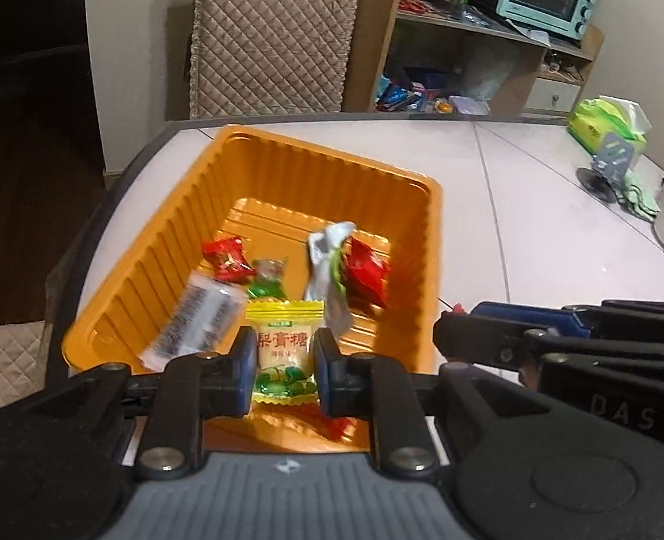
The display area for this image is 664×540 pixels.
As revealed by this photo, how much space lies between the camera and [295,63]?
3.417 ft

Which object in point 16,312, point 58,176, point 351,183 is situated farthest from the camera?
point 58,176

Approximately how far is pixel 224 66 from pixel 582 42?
4.178 ft

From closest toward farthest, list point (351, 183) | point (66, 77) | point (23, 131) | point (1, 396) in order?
1. point (351, 183)
2. point (1, 396)
3. point (23, 131)
4. point (66, 77)

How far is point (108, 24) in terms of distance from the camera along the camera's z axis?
0.979 meters

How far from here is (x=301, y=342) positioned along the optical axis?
15.8 centimetres

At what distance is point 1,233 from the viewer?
1158 mm

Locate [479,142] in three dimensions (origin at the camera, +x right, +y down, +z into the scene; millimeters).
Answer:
(229, -189, 607)

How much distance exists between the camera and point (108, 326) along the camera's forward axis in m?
0.241

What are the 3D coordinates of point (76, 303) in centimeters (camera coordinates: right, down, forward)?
(-20.6, 3.1, 30.1)

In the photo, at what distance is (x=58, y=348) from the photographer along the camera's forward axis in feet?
0.898

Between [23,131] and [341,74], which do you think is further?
[23,131]

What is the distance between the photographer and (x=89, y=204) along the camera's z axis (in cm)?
132.8

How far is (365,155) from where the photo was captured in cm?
51.7

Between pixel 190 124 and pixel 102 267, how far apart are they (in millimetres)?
244

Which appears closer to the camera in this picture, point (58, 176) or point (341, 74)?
point (341, 74)

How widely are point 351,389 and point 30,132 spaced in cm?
208.4

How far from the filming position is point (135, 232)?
365 mm

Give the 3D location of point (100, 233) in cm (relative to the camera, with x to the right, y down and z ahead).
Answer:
(-21.4, -3.1, 35.3)

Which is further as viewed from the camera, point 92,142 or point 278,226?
point 92,142

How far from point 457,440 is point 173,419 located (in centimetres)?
5.6

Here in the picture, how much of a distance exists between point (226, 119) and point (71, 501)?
530 millimetres

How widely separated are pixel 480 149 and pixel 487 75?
896 millimetres
